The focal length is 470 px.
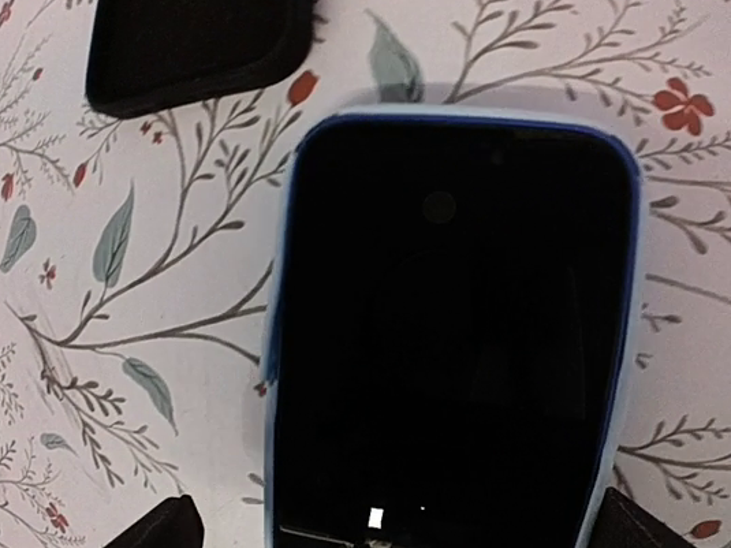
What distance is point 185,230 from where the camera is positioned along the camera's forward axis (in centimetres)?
12.1

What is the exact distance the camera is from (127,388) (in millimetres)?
129

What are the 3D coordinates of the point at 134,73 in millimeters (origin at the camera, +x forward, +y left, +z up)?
(122, 71, 62)

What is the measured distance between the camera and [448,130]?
93 mm

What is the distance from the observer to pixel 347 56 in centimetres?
10.7

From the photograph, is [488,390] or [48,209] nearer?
[488,390]

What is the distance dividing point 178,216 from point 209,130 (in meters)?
0.025

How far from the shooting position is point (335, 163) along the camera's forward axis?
0.324ft

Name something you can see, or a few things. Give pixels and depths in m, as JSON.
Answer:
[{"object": "light-blue case", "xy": [452, 360], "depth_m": 0.094}]

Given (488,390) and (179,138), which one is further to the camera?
(179,138)

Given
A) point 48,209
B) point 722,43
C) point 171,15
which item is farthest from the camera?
point 48,209

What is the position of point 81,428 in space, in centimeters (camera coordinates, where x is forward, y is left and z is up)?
(13.7, 10.1, -5.3)

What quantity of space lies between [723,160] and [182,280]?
14.0 cm

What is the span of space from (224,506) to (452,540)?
0.219ft

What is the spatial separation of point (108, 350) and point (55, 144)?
0.078m

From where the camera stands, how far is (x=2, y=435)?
6.15 inches

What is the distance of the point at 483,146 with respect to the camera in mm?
91

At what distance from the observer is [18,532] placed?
15.9 centimetres
